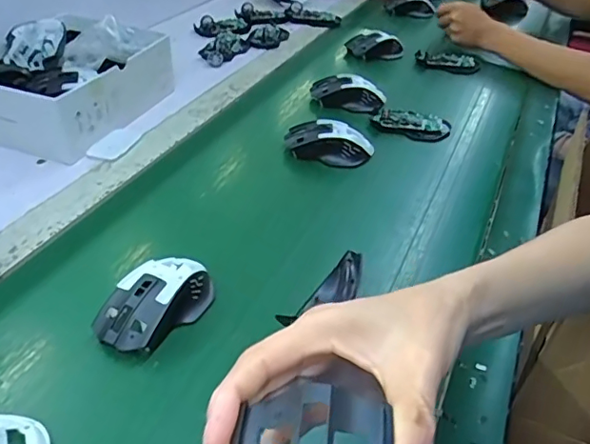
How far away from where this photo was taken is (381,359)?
22.8 centimetres

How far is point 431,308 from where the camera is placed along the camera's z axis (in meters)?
0.251

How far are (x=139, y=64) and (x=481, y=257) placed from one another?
0.498 m

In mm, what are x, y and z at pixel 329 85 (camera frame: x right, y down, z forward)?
(53, -208, 805)

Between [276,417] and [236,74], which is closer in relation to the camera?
[276,417]

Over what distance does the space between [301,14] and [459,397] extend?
93.0cm

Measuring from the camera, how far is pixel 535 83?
2.848ft

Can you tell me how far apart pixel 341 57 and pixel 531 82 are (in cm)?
33.5

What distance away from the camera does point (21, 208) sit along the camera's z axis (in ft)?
1.925

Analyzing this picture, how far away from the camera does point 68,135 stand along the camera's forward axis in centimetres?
64.1

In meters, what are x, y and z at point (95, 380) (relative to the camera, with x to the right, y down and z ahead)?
(-0.157, 0.124, 0.425)

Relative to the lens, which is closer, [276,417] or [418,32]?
[276,417]

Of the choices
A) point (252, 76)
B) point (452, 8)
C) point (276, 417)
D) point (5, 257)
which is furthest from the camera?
point (452, 8)

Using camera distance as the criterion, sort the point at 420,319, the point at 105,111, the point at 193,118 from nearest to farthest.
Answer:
the point at 420,319, the point at 105,111, the point at 193,118

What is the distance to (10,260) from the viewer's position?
520 millimetres

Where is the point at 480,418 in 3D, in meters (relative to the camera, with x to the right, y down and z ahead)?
(0.141, 0.150, 0.407)

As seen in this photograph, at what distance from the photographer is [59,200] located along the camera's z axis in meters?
0.598

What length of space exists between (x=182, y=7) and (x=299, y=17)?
840 millimetres

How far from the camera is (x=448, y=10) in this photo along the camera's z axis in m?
0.970

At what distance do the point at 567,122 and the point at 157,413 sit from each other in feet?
3.349

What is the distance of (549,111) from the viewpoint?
2.651 ft

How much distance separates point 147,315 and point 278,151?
32.5cm

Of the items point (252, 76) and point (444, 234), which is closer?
point (444, 234)
